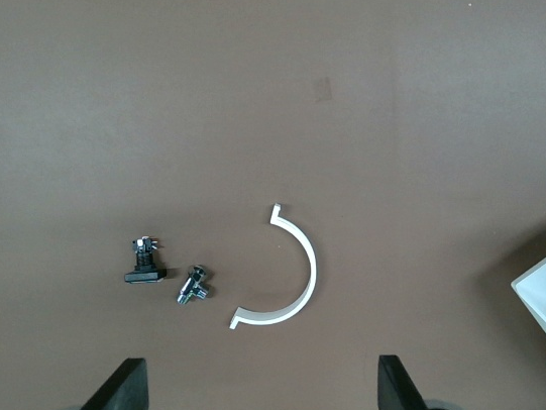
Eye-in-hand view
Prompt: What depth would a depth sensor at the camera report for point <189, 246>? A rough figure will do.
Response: 569 mm

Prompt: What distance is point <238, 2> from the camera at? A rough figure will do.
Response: 509 mm

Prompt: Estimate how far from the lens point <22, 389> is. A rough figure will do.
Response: 627 mm

